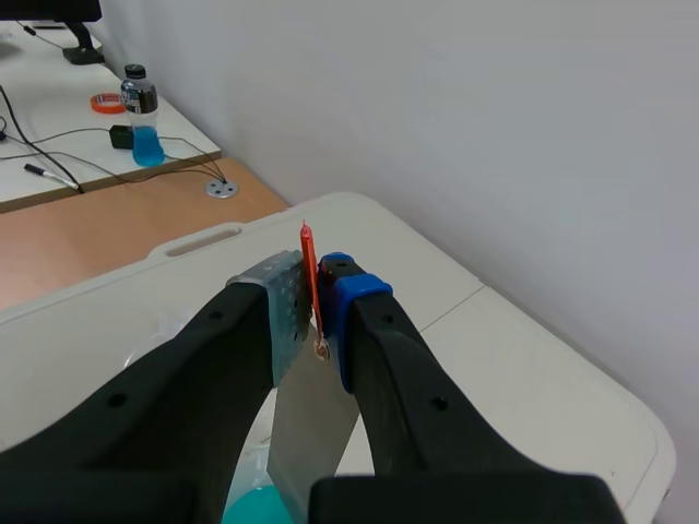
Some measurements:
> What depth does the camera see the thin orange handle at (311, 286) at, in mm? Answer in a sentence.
From the viewpoint of this photo, the thin orange handle at (311, 286) is 127 mm away.
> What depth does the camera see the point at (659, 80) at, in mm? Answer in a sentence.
From the viewpoint of this photo, the point at (659, 80) is 430 mm away.
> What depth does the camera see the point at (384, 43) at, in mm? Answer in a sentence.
From the viewpoint of this photo, the point at (384, 43) is 649 mm away.
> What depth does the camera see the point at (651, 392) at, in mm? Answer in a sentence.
From the viewpoint of this photo, the point at (651, 392) is 555 mm away.
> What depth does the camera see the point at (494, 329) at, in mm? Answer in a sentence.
From the viewpoint of this photo, the point at (494, 329) is 534 mm away.
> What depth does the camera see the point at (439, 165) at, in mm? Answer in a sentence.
From the viewpoint of this photo, the point at (439, 165) is 666 mm away.
